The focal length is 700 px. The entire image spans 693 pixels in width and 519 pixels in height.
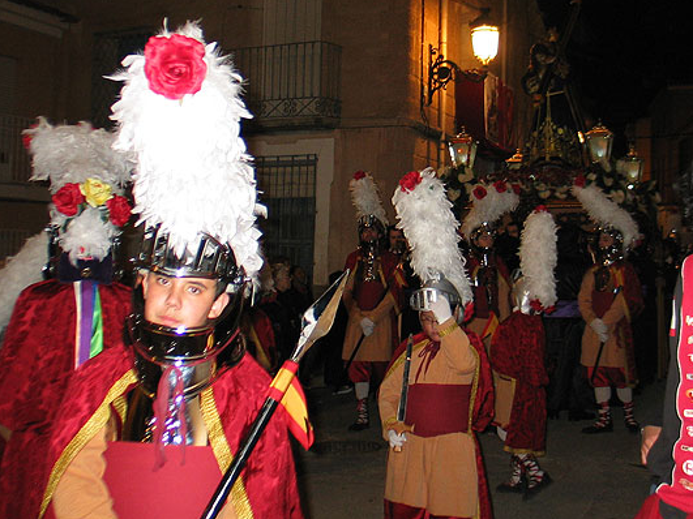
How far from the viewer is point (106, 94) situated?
16.8 meters

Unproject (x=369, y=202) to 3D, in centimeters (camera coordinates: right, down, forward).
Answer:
(31, -73, 909)

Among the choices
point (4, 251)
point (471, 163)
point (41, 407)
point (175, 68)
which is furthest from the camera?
point (4, 251)

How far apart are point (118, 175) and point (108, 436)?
2.22 metres

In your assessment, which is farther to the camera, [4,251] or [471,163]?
[4,251]

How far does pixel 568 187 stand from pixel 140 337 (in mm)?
9616

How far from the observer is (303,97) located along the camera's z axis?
46.9 feet

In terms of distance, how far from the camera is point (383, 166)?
1338 cm

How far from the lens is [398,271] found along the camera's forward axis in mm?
8933

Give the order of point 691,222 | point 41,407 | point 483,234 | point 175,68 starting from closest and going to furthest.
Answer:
1. point 175,68
2. point 691,222
3. point 41,407
4. point 483,234

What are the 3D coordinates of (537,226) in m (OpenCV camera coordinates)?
(1.83, -0.32, 6.68)

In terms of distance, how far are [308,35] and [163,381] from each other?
43.7ft

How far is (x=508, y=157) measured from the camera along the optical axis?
17357 mm

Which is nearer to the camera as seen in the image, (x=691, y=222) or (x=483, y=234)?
(x=691, y=222)

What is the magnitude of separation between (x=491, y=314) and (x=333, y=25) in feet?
27.6

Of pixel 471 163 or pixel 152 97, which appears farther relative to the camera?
pixel 471 163

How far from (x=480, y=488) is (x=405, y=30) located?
36.3 feet

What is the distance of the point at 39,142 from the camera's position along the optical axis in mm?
4173

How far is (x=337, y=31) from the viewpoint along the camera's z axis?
14.0m

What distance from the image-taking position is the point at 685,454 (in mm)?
2253

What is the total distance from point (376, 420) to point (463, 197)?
3.50 metres

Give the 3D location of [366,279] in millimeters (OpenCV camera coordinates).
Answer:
(250, 256, 8902)

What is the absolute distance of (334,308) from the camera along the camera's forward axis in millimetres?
2430
